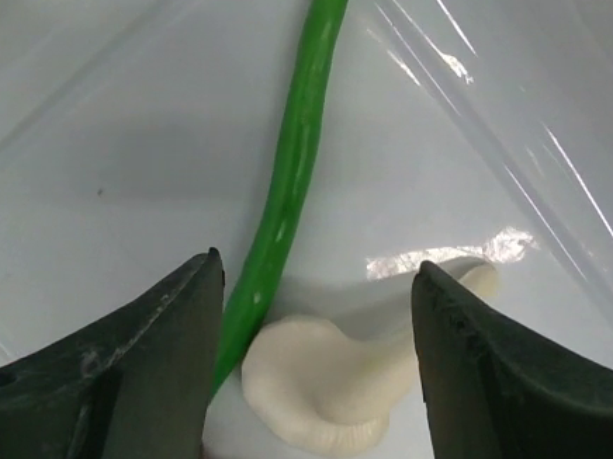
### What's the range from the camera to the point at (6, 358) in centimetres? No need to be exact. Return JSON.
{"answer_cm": 24}

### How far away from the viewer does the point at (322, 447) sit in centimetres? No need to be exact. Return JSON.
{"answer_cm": 24}

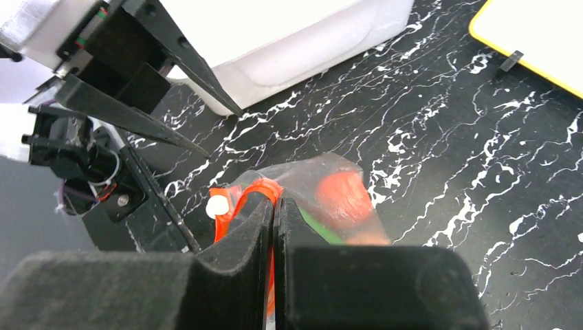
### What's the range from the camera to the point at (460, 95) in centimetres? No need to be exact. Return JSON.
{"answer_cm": 46}

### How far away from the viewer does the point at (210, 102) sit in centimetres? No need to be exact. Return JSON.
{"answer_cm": 47}

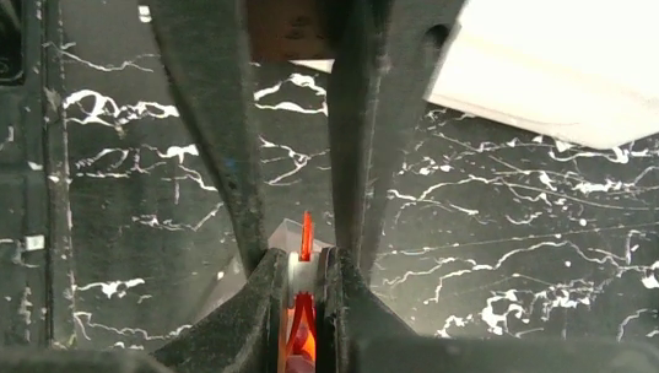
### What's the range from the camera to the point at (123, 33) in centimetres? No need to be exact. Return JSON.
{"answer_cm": 41}

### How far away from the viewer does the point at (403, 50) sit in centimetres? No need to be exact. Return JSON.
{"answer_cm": 12}

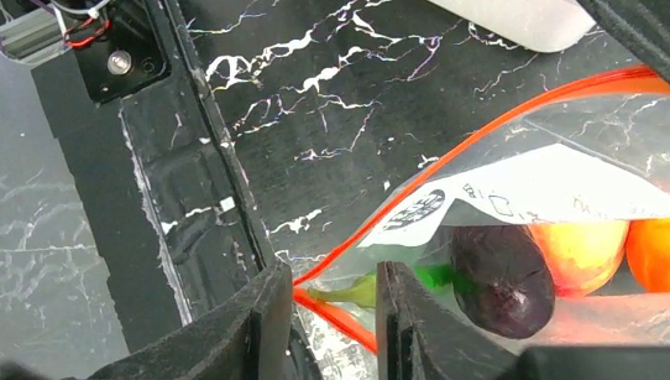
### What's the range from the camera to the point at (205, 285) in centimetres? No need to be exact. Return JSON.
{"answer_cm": 41}

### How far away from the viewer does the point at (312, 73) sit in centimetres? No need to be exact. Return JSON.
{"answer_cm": 41}

